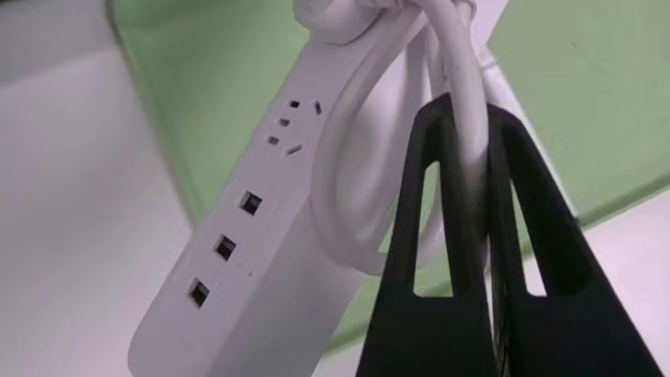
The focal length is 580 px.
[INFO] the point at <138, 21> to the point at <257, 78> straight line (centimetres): 8.1
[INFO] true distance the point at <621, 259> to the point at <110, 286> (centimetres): 32.3
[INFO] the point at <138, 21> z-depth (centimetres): 37.8
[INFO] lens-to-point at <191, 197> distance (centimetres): 37.3
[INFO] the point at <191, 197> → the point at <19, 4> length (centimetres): 16.1
